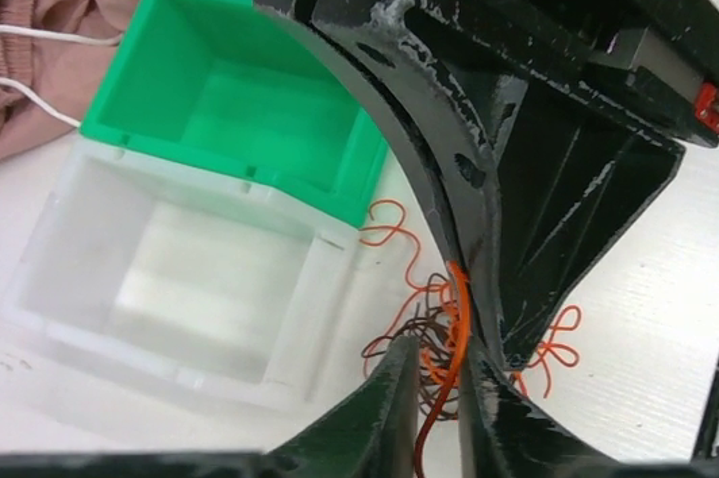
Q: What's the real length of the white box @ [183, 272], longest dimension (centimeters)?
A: ~18.6cm
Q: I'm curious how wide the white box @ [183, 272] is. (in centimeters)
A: ~11.9cm
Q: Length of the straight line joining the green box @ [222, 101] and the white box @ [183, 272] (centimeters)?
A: ~13.4cm
